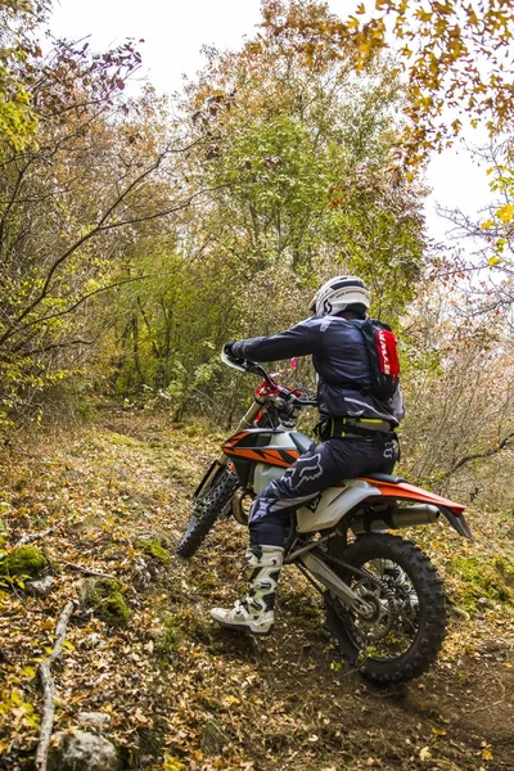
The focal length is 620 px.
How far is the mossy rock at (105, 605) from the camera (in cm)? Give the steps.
Endpoints: (109, 578), (109, 625)
Physical span ≈ 27.3 cm
Span in the image = 625 - 578 = 47 px
Distance = focal length · physical span / span in the image = 620 · 27.3 / 47 = 360.1 cm
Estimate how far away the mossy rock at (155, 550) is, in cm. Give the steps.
Endpoints: (138, 540), (170, 559)
Physical span ≈ 27.8 cm
Span in the image = √((170 - 138)² + (559 - 540)²) = 37 px
Distance = focal length · physical span / span in the image = 620 · 27.8 / 37 = 465.8 cm
